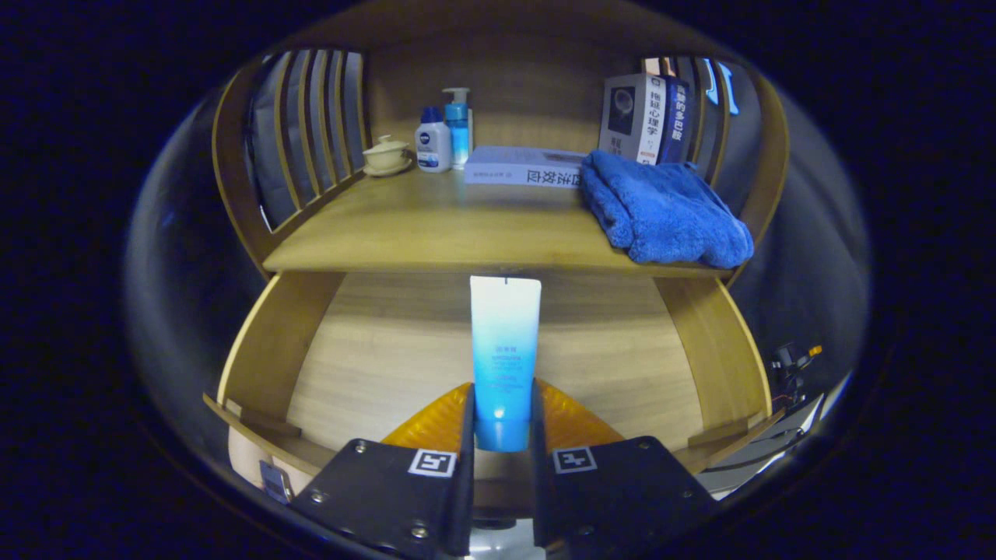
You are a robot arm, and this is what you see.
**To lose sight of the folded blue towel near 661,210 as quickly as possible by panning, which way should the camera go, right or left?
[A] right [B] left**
[B] left

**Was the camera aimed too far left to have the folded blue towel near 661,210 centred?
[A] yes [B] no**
[A] yes

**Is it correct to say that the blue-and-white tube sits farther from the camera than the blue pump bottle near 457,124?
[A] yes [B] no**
[B] no

